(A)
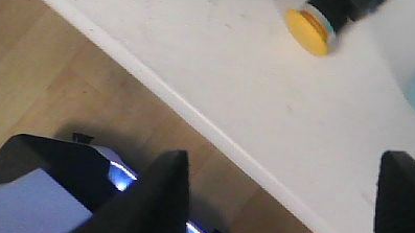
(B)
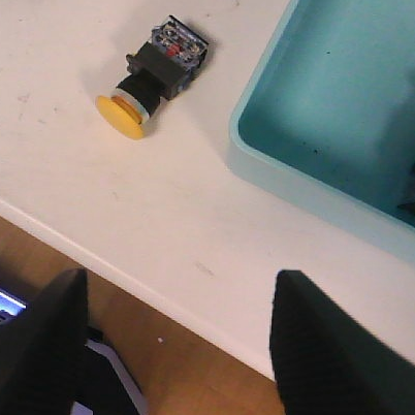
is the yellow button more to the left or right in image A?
Right
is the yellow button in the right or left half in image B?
Left
